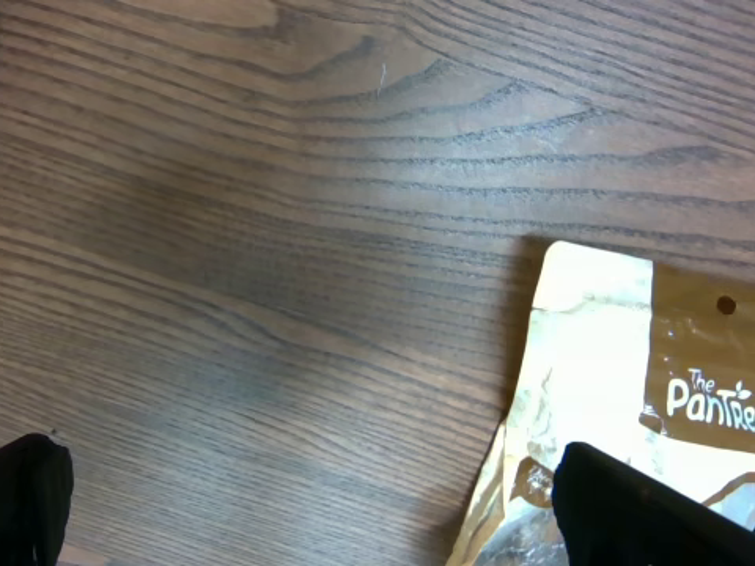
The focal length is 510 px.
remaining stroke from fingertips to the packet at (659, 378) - 0.085 metres
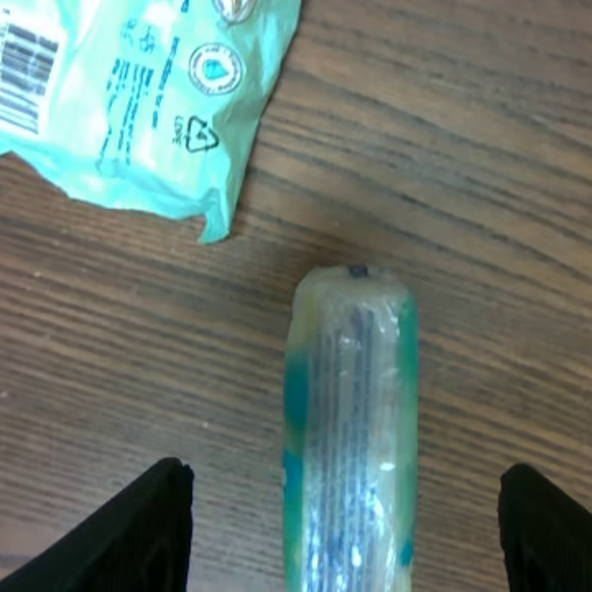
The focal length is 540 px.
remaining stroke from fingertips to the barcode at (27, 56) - 0.068 metres
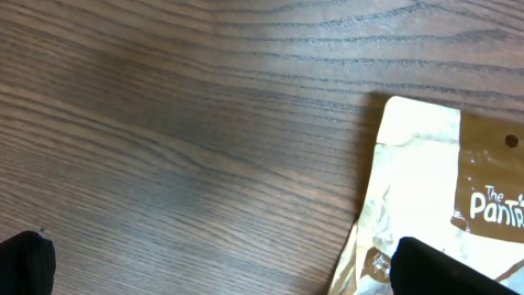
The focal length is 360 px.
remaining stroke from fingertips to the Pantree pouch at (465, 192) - 0.087 metres
